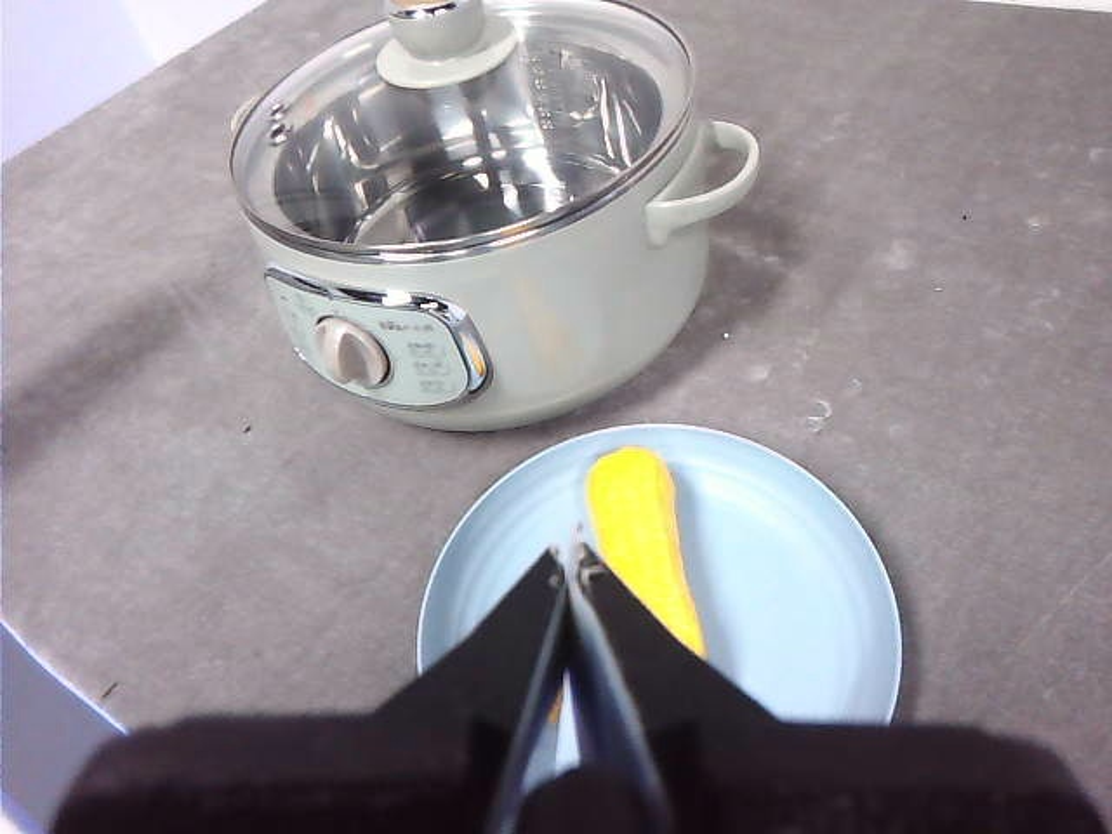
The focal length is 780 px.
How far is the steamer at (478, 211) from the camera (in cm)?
38.9
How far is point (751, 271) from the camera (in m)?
0.489
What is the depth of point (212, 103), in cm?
75.4
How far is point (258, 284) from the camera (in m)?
0.559
